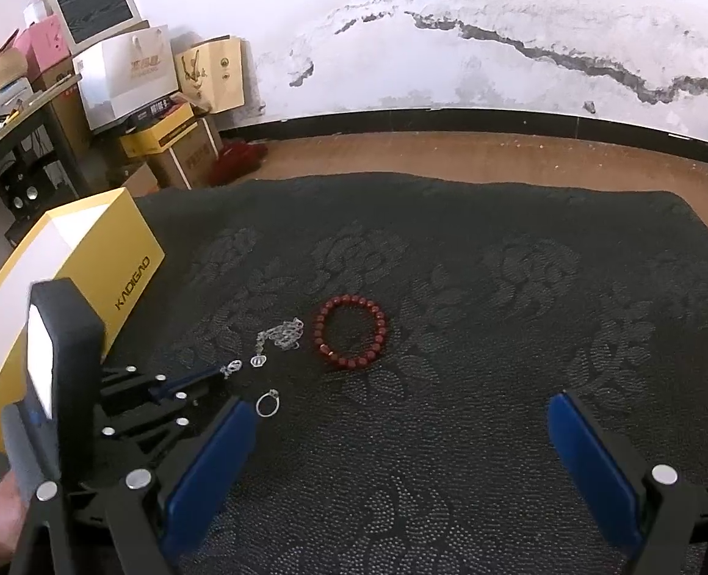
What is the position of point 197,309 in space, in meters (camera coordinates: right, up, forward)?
(-0.159, -0.021, 0.355)

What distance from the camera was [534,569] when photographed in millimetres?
149

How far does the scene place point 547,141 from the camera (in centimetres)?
129.5

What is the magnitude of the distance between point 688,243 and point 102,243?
62.2 centimetres

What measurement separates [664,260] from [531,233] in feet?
0.47

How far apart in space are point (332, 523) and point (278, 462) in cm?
5.8

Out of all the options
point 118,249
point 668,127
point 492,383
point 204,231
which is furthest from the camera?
point 668,127

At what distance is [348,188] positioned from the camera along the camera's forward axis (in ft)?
1.46

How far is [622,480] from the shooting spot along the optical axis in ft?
0.19

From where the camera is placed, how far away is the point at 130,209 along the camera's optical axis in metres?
0.36

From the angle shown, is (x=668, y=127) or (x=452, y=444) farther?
(x=668, y=127)

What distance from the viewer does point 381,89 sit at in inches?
55.86

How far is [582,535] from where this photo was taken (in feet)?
0.50

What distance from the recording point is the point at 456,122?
4.675 ft

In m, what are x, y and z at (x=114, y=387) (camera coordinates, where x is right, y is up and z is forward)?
(-0.175, -0.069, 0.222)

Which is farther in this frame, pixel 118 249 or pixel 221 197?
pixel 221 197

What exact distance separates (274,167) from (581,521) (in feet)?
5.22

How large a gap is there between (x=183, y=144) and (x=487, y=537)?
5.258 ft

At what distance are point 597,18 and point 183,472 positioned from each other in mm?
1605

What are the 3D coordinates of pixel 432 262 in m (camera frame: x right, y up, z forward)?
(0.070, 0.023, 0.331)

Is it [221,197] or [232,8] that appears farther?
[232,8]

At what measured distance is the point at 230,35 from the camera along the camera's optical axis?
135.0 centimetres

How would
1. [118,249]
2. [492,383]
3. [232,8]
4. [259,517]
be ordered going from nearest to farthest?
[259,517] → [492,383] → [118,249] → [232,8]
